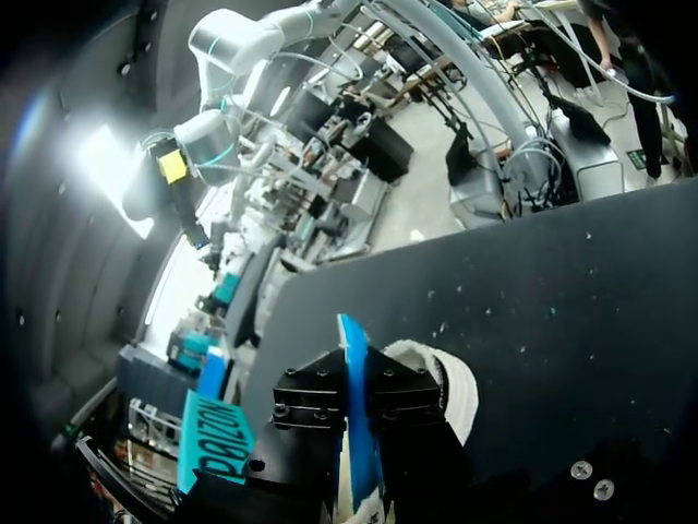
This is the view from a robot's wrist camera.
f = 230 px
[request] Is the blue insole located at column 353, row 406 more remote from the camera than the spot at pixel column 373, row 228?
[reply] no
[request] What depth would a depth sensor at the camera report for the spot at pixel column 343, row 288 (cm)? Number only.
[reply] 36.1
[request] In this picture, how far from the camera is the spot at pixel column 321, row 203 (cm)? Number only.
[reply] 239.5
